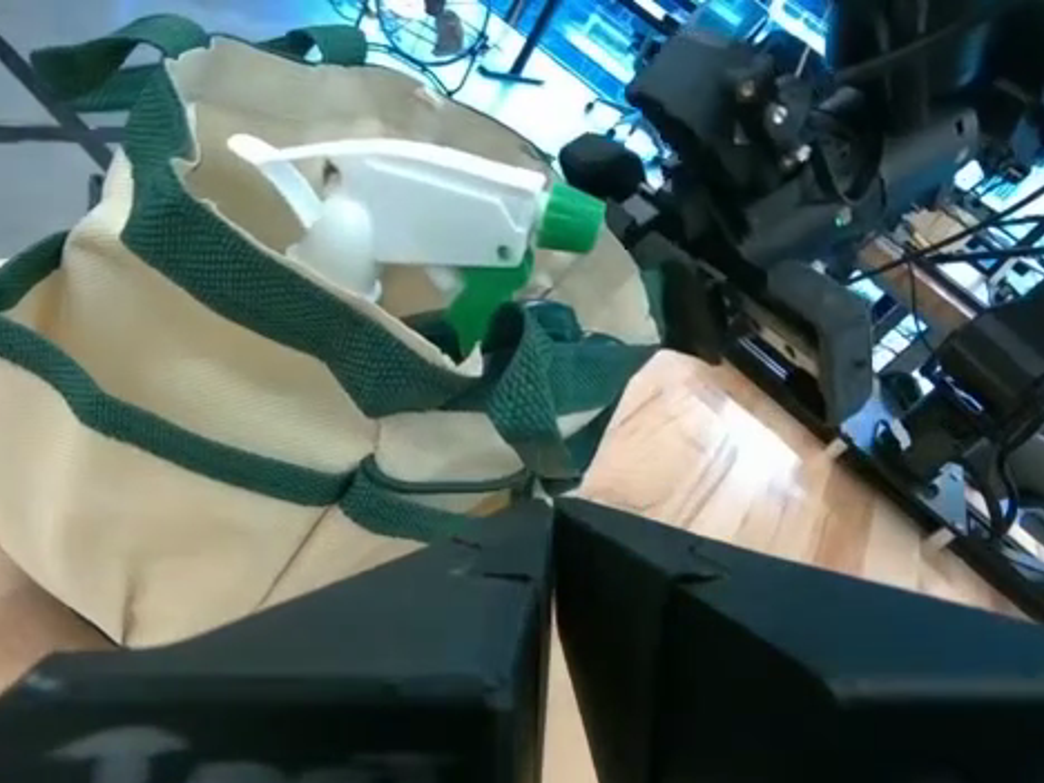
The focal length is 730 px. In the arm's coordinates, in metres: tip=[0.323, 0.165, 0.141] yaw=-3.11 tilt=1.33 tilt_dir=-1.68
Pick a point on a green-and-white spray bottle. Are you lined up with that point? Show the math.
Green-and-white spray bottle: at (416, 213)
Going straight down, the gripper lands: below the image
Gap right in the image ≈ -0.031 m
Gap up in the image ≈ 0.094 m
Image right, in the arm's axes = (cos(yaw), sin(yaw)) = (cos(-3.11), sin(-3.11)) = (-1.000, -0.032)
Image up, in the arm's axes = (-sin(yaw), cos(yaw)) = (0.032, -1.000)
Move = gap right · image right + gap up · image up = -0.031 · (-1.000, -0.032) + 0.094 · (0.032, -1.000) = (0.034, -0.093) m
Goal = tip + move = (0.323, 0.165) + (0.034, -0.093) = (0.357, 0.072) m
Length of the move = √(0.034² + (-0.093)²) = 0.099 m
Lined up (within 0.02 m)? 0.099 ≥ 0.02, so no
